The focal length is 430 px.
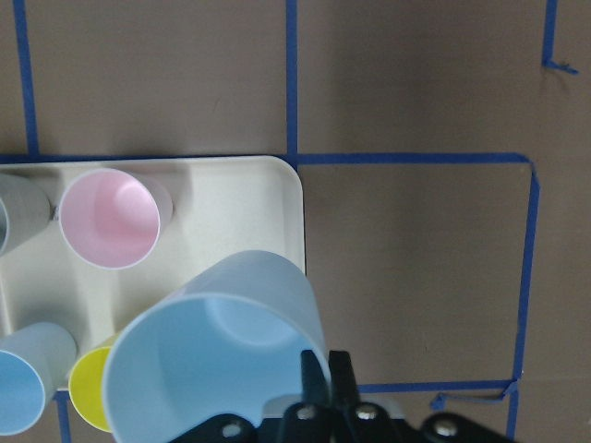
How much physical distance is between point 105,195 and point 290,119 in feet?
0.592

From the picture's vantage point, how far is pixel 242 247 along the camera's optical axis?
16.58 inches

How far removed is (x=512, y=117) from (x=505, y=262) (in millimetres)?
144

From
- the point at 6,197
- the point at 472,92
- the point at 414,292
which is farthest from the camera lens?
the point at 414,292

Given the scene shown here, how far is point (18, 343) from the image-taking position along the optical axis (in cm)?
36.5

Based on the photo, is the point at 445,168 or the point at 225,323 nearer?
the point at 225,323

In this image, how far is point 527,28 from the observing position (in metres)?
0.397

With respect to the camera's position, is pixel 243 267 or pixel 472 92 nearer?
pixel 243 267

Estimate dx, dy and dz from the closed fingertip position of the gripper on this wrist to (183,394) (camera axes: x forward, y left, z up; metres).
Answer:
(0.022, 0.061, -0.015)

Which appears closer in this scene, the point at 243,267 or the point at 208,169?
the point at 243,267

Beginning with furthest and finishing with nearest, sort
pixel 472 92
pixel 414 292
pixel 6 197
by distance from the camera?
pixel 414 292
pixel 472 92
pixel 6 197

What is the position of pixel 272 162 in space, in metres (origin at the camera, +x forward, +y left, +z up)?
(0.405, 0.024, 0.057)

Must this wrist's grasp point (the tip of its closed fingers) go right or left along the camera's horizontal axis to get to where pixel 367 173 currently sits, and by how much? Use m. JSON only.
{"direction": "right", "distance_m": 0.056}

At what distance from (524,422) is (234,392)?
41.8 cm

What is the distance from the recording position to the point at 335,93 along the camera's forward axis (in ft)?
1.316

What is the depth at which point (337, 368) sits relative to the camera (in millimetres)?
142

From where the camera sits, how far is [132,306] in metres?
0.426

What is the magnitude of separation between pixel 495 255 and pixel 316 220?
0.187 m

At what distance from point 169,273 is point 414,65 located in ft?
1.010

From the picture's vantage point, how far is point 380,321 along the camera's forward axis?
1.455 feet

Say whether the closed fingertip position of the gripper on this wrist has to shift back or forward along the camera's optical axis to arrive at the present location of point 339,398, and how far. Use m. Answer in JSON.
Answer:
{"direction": "back", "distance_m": 0.036}

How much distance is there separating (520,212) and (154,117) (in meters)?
0.368

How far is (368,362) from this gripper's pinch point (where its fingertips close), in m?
0.310

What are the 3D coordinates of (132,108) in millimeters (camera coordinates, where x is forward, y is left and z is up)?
(395, 153, 106)

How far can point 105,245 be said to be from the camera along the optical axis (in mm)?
360

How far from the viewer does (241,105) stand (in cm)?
39.9

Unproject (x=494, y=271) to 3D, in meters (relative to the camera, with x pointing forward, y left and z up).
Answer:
(0.439, -0.202, -0.050)
